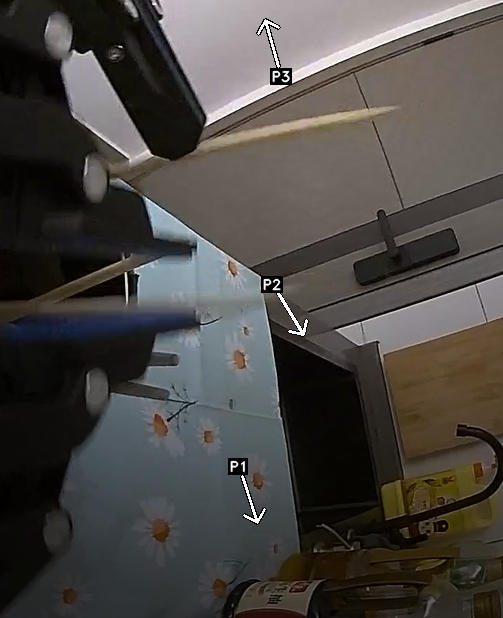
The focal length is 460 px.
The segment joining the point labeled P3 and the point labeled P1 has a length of 145.9cm.
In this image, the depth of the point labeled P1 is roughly 49.6cm.
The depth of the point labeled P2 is 81.3cm.
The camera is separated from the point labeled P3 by 131.7cm.
